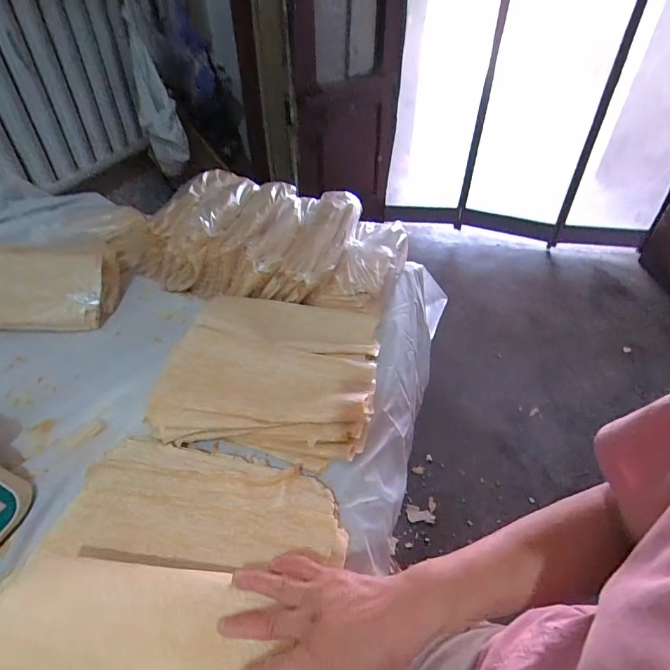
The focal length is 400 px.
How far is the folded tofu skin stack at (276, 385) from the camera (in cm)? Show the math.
Endpoints: (155, 385), (375, 385)
Actual size ≈ 33.7 cm
Size in pixels = 375 − 155 = 220 px
Distance from the camera = focal length × actual size ÷ size in pixels = 400 × 33.7 ÷ 220 = 61.3 cm
